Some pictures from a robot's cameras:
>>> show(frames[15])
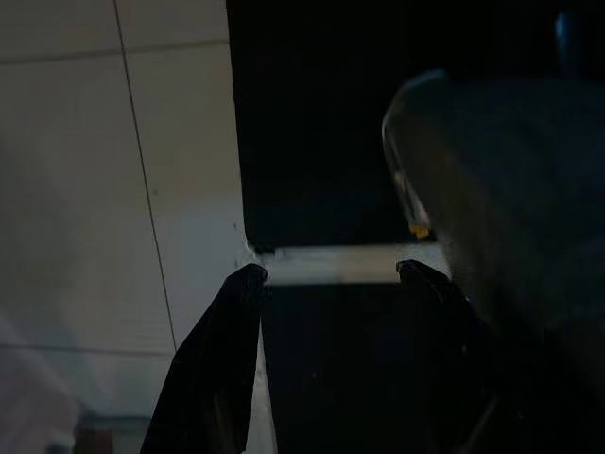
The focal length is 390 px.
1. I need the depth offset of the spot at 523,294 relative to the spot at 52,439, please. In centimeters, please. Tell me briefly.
Looks like -71.4 cm.
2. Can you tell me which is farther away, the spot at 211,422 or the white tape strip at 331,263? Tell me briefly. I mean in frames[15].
The white tape strip at 331,263.
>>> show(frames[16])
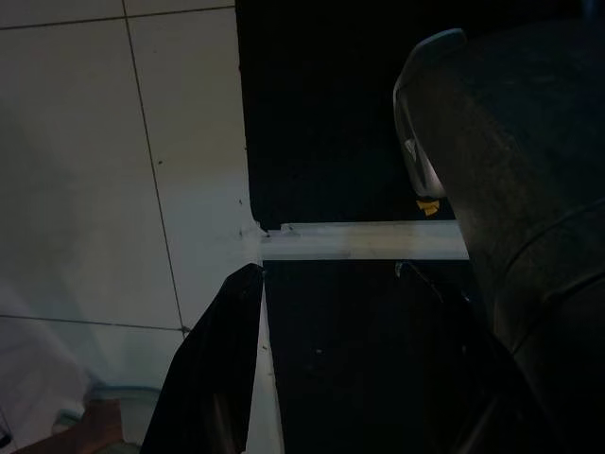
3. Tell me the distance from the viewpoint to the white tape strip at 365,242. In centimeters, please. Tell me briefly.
That's 53.9 cm.
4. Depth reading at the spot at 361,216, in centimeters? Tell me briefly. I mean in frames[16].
About 52.6 cm from the camera.
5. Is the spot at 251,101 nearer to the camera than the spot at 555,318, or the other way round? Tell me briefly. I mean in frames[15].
The spot at 555,318 is closer to the camera.
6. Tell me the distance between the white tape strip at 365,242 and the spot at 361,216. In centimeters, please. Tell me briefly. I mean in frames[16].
3.9 cm
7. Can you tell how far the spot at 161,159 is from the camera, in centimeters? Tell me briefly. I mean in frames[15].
Roughly 57.3 cm.
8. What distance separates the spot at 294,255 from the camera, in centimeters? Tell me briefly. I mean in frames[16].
It's 57.0 cm away.
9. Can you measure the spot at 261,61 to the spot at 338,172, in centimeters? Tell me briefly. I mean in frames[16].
Roughly 17.1 cm in a straight line.
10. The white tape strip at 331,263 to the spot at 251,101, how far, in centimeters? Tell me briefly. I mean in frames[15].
That's roughly 24.5 cm.
